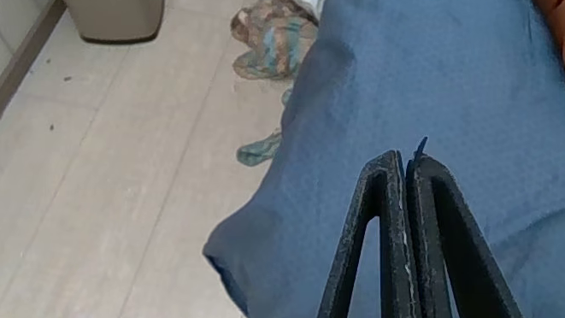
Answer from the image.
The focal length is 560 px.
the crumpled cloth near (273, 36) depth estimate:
114.7 centimetres.
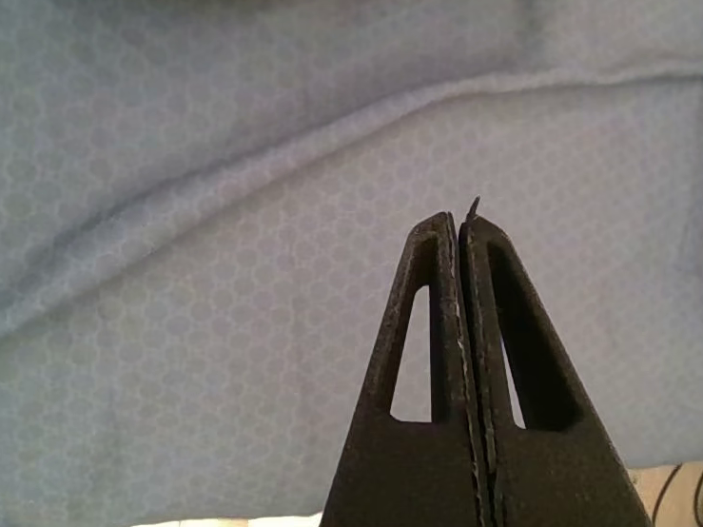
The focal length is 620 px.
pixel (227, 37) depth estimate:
20.0 centimetres.
